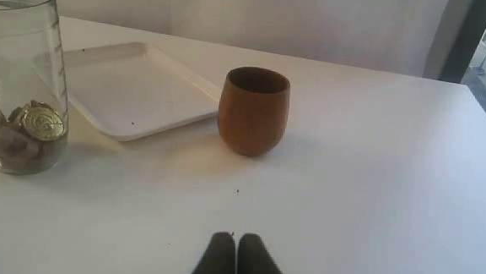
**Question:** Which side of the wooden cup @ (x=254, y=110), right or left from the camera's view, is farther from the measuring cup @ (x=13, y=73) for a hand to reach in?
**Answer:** right

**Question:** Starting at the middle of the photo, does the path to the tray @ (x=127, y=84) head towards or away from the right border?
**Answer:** away from

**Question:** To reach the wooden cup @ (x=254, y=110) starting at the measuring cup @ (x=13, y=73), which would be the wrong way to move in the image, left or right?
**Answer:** left

